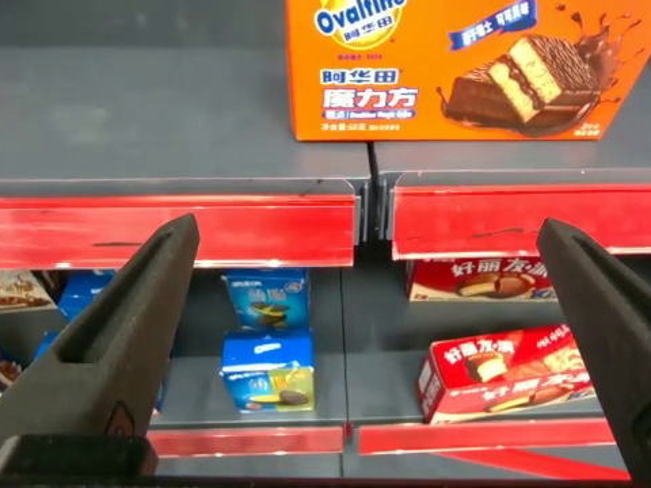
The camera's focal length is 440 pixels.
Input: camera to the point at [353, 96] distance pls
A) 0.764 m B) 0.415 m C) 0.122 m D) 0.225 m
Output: D
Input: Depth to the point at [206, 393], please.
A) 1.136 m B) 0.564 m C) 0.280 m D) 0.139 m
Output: B
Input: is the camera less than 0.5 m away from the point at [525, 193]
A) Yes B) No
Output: A
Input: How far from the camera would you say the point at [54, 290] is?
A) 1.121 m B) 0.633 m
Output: B
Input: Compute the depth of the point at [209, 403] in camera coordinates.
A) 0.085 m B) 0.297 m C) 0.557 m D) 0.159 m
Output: C
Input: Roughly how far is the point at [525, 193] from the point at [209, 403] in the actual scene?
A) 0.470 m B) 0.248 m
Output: A
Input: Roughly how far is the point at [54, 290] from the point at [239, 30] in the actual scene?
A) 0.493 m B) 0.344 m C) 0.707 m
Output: A
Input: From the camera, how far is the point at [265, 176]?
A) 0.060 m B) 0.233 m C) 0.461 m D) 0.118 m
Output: B
